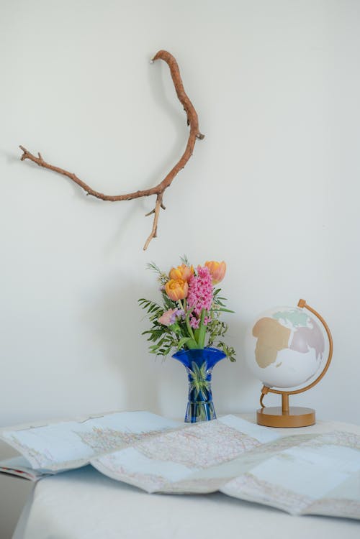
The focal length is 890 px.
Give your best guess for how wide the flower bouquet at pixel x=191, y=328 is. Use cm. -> about 21cm
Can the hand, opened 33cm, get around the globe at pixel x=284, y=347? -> yes
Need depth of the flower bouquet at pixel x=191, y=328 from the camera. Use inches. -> about 88in
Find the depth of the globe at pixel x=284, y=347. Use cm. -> about 213cm
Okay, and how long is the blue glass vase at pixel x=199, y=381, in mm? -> about 181mm
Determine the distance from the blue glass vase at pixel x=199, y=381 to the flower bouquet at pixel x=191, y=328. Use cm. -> about 14cm
